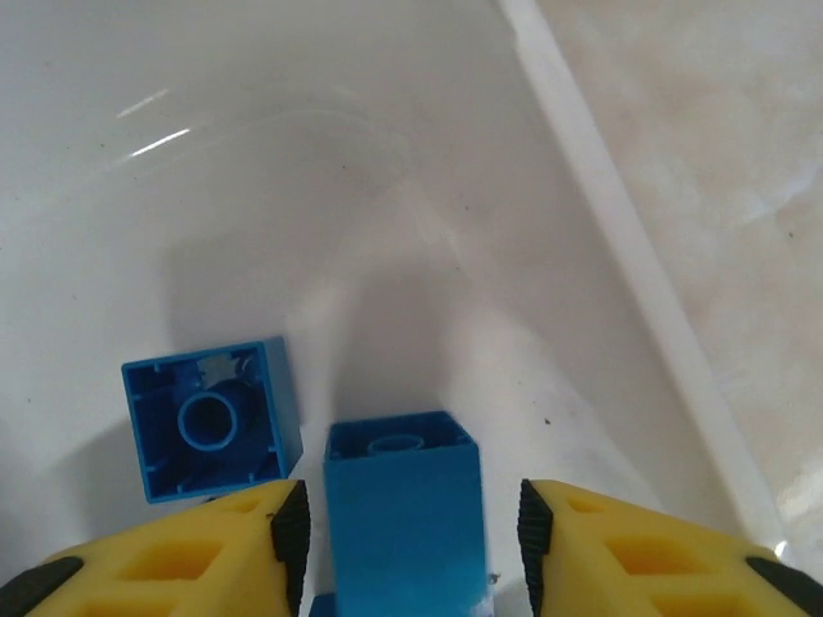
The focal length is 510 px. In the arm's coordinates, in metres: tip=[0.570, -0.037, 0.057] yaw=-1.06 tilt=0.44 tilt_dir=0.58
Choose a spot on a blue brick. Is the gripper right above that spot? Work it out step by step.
Blue brick: pixel (401, 482)
Spot straight below the gripper: (416, 488)
Offset right in the picture ≈ -0.003 m
Offset up in the picture ≈ 0.001 m
Picture right, in the arm's axes = (cos(yaw), sin(yaw)) = (cos(-1.06), sin(-1.06)) = (0.489, -0.872)
Picture up, in the arm's axes = (-sin(yaw), cos(yaw)) = (0.872, 0.489)
Move = offset right · picture right + offset up · picture up = -0.003 · (0.489, -0.872) + 0.001 · (0.872, 0.489) = (-0.001, 0.003) m
Goal = tip + move = (0.570, -0.037) + (-0.001, 0.003) = (0.569, -0.034) m
Distance to move = √((-0.001)² + 0.003²) = 0.003 m
Lined up (within 0.02 m)? 0.003 < 0.02, so yes
